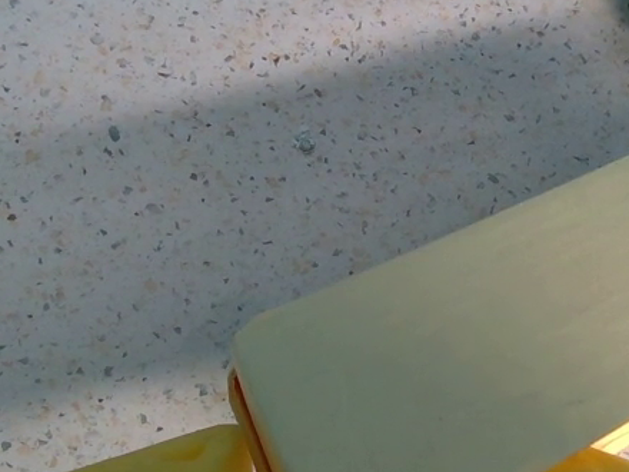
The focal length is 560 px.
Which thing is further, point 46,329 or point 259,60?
point 259,60

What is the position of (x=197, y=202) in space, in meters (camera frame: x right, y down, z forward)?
(-0.039, -0.011, 0.192)

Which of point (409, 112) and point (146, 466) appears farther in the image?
point (409, 112)

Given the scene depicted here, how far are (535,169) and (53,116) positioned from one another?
0.173m

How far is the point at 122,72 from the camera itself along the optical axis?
0.196 m

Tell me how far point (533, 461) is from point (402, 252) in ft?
0.422

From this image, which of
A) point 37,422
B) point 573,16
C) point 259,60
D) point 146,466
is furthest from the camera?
point 573,16

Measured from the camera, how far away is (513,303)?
0.288 feet

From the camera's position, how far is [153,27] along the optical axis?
20.0 centimetres

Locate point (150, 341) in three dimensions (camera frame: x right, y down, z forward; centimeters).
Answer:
(-5.2, 3.4, 18.2)

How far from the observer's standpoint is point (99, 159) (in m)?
0.190

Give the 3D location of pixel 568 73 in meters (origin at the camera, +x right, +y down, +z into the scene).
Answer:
(0.104, -0.066, 0.221)

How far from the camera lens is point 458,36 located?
8.52 inches

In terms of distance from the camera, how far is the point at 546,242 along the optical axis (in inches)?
3.71

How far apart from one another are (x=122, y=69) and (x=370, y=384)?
6.17 inches

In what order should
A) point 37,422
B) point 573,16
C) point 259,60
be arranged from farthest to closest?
point 573,16 → point 259,60 → point 37,422

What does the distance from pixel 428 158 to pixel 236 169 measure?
0.070 meters

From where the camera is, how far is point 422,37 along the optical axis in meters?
0.214

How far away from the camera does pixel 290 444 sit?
3.09 inches

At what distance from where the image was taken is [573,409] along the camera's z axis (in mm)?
77

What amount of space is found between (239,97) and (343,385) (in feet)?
0.461

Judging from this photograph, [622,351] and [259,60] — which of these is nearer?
[622,351]

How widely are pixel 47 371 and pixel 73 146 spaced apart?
7.2 cm
